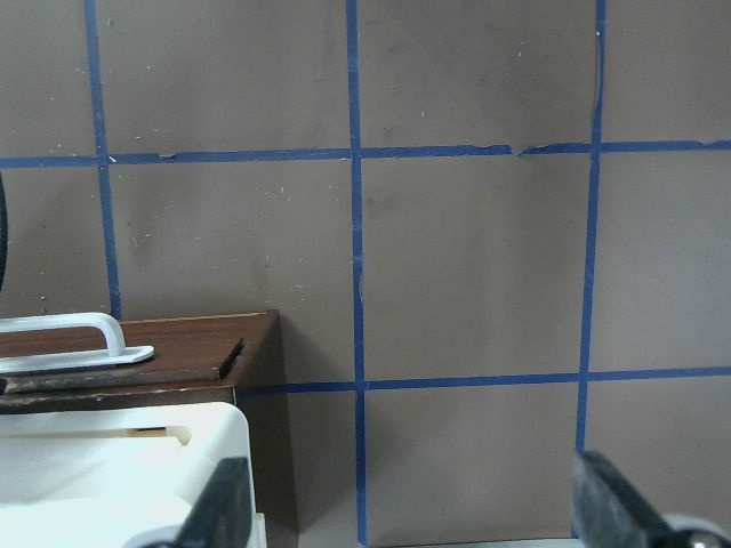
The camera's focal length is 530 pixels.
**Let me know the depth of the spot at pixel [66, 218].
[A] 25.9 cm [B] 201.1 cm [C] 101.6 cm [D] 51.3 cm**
D

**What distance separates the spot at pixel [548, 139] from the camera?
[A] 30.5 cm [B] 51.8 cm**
B

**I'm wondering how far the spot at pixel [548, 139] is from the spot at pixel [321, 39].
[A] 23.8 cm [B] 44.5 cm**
A

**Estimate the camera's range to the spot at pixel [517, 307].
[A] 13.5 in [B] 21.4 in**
B

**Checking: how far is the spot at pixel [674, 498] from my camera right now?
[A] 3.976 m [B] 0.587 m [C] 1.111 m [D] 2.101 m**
B

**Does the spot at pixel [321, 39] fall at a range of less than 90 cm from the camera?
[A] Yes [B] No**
A

